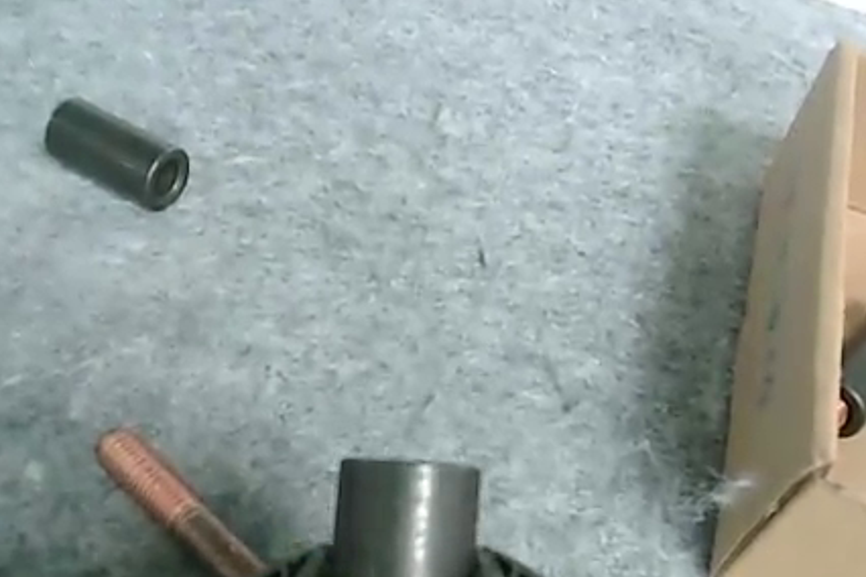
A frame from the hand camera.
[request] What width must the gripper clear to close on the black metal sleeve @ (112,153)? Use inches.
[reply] ~0.7 in
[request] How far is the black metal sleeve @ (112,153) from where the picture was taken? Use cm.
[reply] ~23.9 cm
